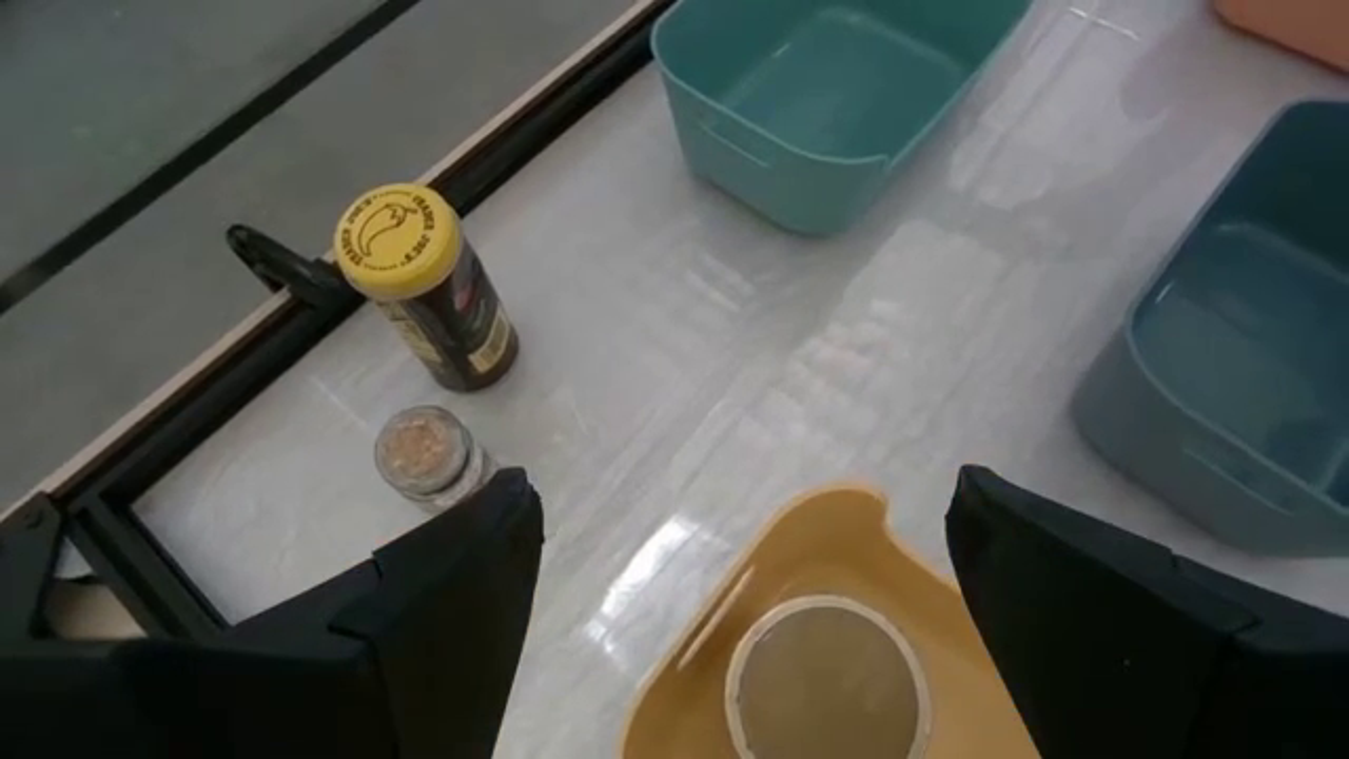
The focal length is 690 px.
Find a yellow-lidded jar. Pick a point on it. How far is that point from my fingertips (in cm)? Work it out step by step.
Where the fingertips would meet: at (744, 505), depth ~ 11.0 cm
Yellow-lidded jar: at (405, 254), depth ~ 26.9 cm
Ahead = object depth - fingertip depth = 26.9 - 11.0 = 15.9 cm
Right of the fingertips ~ -11.9 cm
Down from the fingertips ~ -7.1 cm
Total distance = sqrt(ahead**2 + right**2 + down**2) = sqrt(15.9**2 + (-11.9)**2 + (-7.1)**2) = 21.1 cm
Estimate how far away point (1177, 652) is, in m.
0.062
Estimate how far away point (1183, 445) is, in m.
0.271
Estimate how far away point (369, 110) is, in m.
1.587
